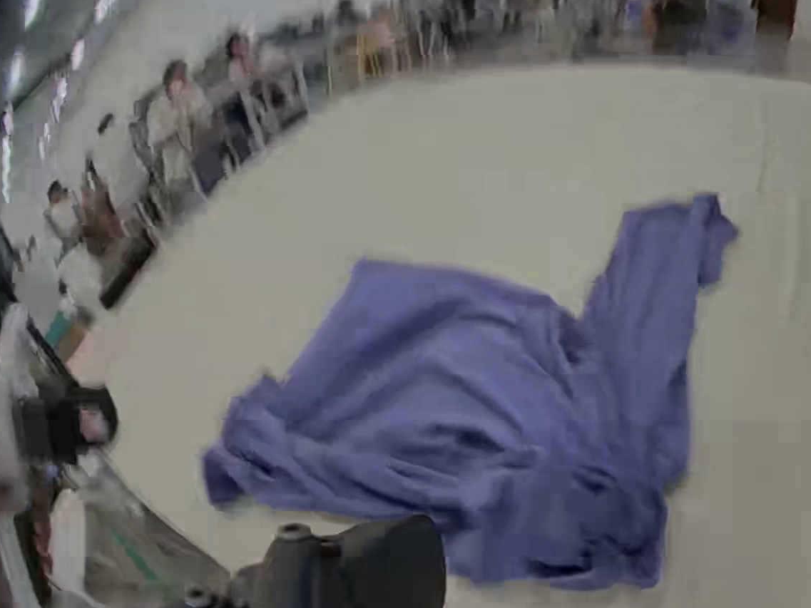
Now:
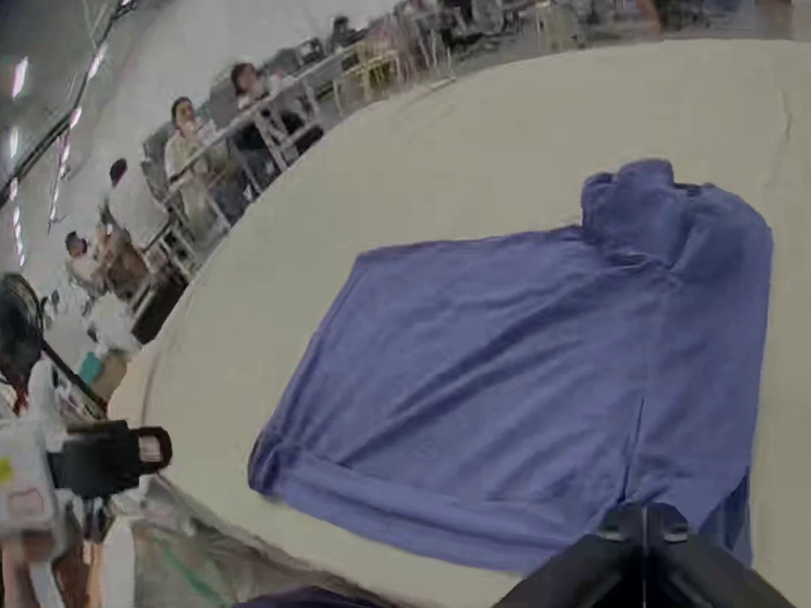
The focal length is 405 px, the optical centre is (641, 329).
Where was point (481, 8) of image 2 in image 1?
[484, 6]
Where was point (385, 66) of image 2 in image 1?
[381, 53]
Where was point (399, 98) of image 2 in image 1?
[391, 88]
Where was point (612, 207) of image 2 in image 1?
moved
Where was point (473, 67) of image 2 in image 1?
[468, 66]
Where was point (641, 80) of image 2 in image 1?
[627, 103]
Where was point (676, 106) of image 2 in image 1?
[657, 136]
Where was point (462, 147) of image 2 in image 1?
[438, 153]
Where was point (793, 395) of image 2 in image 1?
[734, 456]
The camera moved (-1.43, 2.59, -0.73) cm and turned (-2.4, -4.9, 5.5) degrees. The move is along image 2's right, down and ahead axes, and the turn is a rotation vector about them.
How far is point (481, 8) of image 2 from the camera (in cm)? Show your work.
Same point in image 1: (484, 6)
Lens distortion: too large to triangulate
Depth ≈ 333.0 cm
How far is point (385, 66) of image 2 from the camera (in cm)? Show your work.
Same point in image 1: (381, 53)
Lens distortion: too large to triangulate
Depth ≈ 384.8 cm
